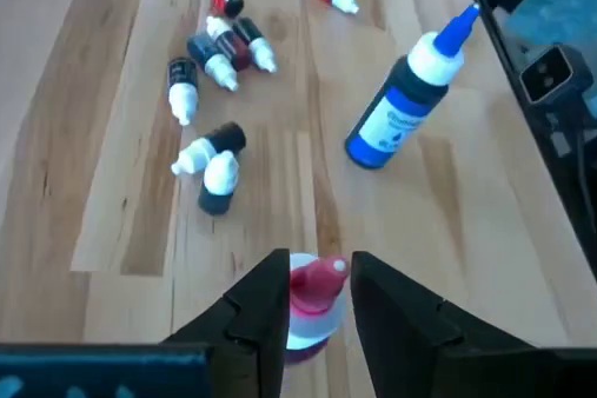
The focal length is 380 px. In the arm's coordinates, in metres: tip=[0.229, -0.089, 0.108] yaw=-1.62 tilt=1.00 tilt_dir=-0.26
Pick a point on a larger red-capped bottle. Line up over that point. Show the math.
Larger red-capped bottle: at (313, 297)
Going straight down, the gripper lands at: (327, 269)
Error right in the image ≈ -0.002 m
Error up in the image ≈ -0.005 m
Image right, in the arm's axes = (cos(yaw), sin(yaw)) = (cos(-1.62), sin(-1.62)) = (-0.049, -0.999)
Image up, in the arm's axes = (-sin(yaw), cos(yaw)) = (0.999, -0.049)
Move = error right * image right + error up * image up = -0.002 * (-0.049, -0.999) + (-0.005) * (0.999, -0.049) = (-0.005, 0.002) m
New position = tip + move = (0.229, -0.089) + (-0.005, 0.002) = (0.224, -0.087) m
Length of the move = sqrt((-0.005)^2 + 0.002^2) = 0.005 m
Lined up before moving (within 0.02 m)? 0.005 < 0.02, so yes
